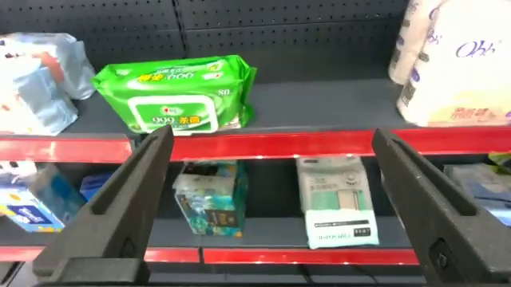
If objects in the photo were listed from top to bottom, which of the white tissue pack located at [332, 176] or the green soft pack located at [187, 94] would come later?
[a] the white tissue pack [b] the green soft pack
Answer: a
Which is horizontally closer to the image's right edge, the white tissue pack located at [332, 176] or the green soft pack located at [187, 94]?
[a] the white tissue pack [b] the green soft pack
Answer: a
If you widened the canvas to add room next to the green soft pack located at [187, 94] on the side away from the white tissue pack located at [332, 176], which edge would you extend, left or right?
[a] right [b] left
Answer: b
In a camera frame with z pointing forward, is the z-offset from the white tissue pack located at [332, 176] to the green soft pack located at [187, 94] positive or negative?
[a] negative [b] positive
Answer: a
